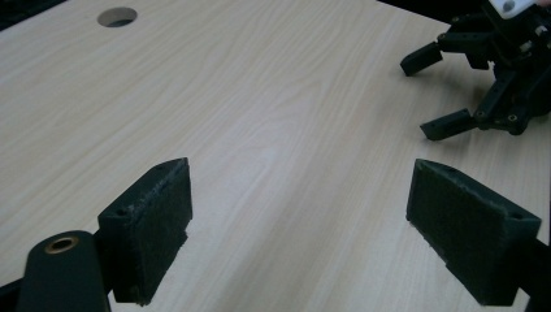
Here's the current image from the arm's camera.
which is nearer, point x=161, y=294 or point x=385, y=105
point x=161, y=294
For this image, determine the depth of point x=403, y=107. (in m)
0.305 m
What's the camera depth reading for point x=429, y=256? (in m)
0.214 m
